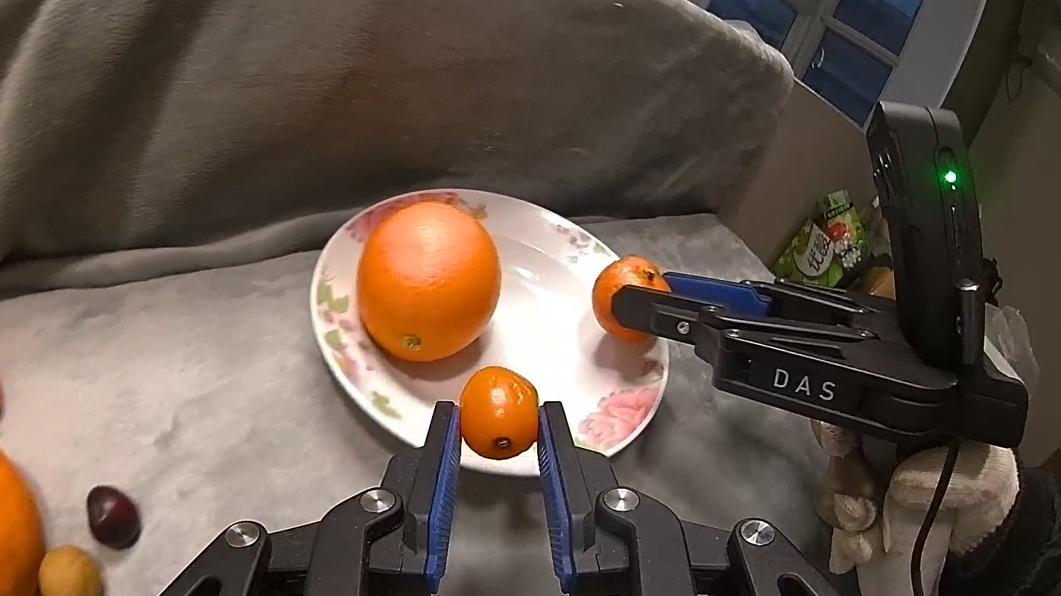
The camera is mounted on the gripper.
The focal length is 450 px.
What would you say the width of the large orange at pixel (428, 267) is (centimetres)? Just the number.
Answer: 6.0
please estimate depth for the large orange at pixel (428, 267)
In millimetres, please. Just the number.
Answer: 173
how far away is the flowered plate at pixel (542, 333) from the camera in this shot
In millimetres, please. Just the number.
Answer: 240
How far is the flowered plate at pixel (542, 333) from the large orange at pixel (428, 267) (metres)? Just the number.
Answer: 0.089
